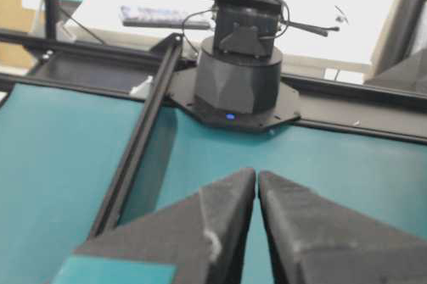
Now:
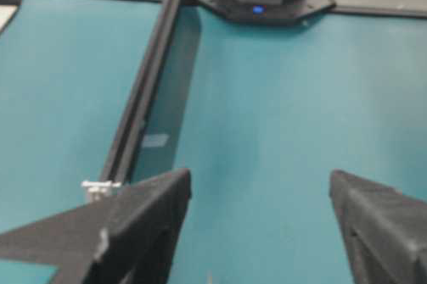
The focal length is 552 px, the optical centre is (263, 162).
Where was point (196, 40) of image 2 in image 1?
[172, 139]
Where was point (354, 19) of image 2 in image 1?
[315, 132]
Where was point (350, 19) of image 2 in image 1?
[312, 131]
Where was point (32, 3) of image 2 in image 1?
[23, 91]
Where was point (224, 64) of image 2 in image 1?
[196, 164]
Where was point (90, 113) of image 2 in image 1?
[69, 199]
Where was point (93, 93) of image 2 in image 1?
[73, 181]
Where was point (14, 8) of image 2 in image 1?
[5, 94]
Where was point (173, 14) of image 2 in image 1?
[154, 115]
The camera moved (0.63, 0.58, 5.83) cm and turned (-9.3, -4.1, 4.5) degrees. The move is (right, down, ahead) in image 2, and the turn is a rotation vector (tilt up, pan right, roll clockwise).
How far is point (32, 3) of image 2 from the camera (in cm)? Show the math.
Same point in image 1: (23, 91)
Lens distortion: small
Without the rotation = (23, 91) rotated by (9.3, 4.1, -4.5) degrees = (54, 19)
Shift in x = 54 - 32 = 22 px
Pixels from centre = 54 - 263 = -209 px
Depth = (focal length · move right - pixels from centre · move ahead) / shift = (552 · 0.63 - (-209) · 5.83) / 22 = (347.76 - (-1218.47)) / 22 = 1566.23 / 22 = 71.2 cm
